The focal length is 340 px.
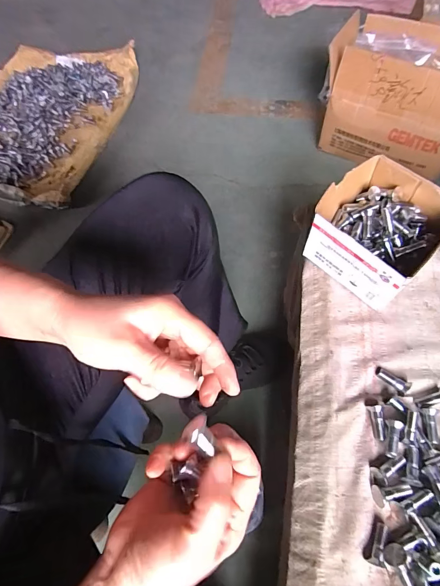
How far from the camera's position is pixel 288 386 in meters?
0.66

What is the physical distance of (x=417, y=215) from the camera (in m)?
0.44

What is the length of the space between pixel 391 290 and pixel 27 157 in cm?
110.4

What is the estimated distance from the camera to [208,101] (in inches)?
47.10

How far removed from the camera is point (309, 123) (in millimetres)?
1109

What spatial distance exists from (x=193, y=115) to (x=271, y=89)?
1.138 feet

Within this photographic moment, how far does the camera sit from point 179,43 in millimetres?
1420

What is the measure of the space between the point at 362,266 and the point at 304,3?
1762mm

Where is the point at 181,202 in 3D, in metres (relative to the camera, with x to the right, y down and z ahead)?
(-0.042, -0.102, 0.391)

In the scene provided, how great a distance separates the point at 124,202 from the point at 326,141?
0.82 metres

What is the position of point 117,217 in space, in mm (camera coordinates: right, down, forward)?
(-115, -86, 394)

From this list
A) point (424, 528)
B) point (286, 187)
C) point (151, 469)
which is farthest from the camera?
point (286, 187)

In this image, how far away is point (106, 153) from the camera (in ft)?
3.50

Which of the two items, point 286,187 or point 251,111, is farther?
point 251,111

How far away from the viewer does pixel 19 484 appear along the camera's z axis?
312 millimetres

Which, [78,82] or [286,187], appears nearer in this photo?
[286,187]

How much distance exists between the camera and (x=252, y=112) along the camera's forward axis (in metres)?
1.18

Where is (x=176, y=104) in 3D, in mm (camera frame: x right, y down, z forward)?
(-144, -649, 1195)

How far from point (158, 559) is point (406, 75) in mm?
1008

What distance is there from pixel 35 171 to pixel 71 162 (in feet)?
0.34

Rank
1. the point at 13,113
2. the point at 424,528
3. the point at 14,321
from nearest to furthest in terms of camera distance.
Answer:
the point at 14,321
the point at 424,528
the point at 13,113

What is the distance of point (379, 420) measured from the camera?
35.1cm

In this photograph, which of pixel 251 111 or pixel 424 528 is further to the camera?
pixel 251 111
